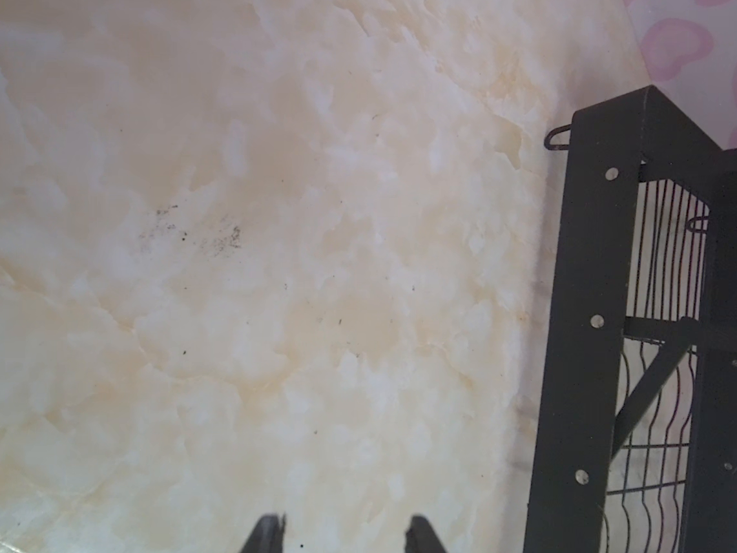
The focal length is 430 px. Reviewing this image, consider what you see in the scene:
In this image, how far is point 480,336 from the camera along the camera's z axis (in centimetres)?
31.6

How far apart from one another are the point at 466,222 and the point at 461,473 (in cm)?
16.5

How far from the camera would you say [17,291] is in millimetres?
162

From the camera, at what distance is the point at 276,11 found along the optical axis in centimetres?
22.8

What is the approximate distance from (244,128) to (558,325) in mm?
242

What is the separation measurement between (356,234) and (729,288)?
1.441ft

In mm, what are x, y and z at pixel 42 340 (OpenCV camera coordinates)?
(-132, 24, 166)

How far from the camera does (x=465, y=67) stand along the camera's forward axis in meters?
0.309

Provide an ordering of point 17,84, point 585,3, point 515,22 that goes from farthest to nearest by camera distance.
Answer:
point 585,3
point 515,22
point 17,84

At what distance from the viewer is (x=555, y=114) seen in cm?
37.0

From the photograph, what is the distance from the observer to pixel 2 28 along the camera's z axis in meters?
0.161

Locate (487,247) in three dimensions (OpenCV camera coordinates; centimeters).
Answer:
(8.5, -1.9, 32.1)

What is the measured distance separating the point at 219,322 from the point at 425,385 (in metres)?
0.142

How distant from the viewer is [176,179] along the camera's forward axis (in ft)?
0.648

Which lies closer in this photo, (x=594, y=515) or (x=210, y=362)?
(x=210, y=362)

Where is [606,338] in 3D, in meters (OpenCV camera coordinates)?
(0.152, 0.038, 0.286)

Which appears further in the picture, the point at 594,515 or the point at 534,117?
the point at 534,117

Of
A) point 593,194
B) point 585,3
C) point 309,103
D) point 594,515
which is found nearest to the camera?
point 309,103

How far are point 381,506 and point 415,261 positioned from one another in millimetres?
145

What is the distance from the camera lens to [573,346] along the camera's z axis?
0.993 ft

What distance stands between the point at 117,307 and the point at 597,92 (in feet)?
1.382

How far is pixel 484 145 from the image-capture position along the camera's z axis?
0.321 m

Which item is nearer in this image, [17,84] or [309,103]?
[17,84]
